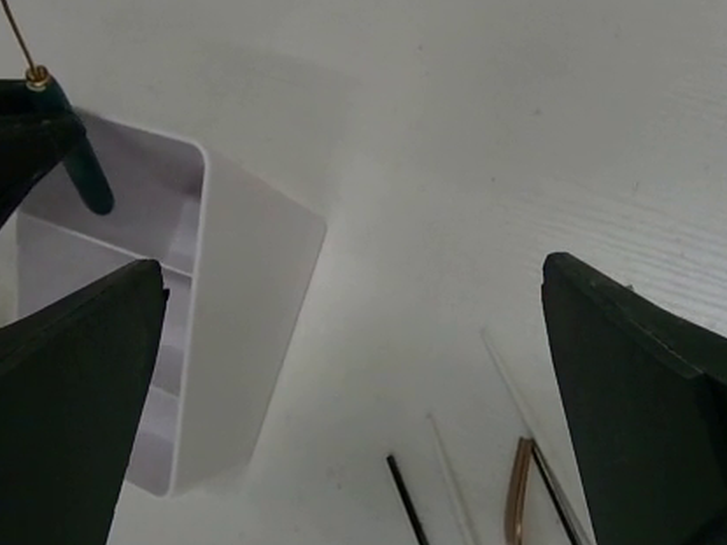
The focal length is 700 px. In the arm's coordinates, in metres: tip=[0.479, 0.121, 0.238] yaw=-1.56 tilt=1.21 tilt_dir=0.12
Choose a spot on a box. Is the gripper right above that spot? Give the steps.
Box: pixel (242, 284)
Where the gripper would land: (484, 350)
Gap right in the picture ≈ -0.094 m
Gap up in the picture ≈ 0.025 m
Picture right, in the arm's axes = (cos(yaw), sin(yaw)) = (cos(-1.56), sin(-1.56)) = (0.011, -1.000)
Picture up, in the arm's axes = (-sin(yaw), cos(yaw)) = (1.000, 0.011)
Move = gap right × picture right + gap up × picture up = -0.094 × (0.011, -1.000) + 0.025 × (1.000, 0.011) = (0.024, 0.094) m
Goal = tip + move = (0.479, 0.121) + (0.024, 0.094) = (0.503, 0.215) m
Length of the move = √(0.024² + 0.094²) = 0.097 m
Lined up (within 0.02 m)? 0.097 ≥ 0.02, so no
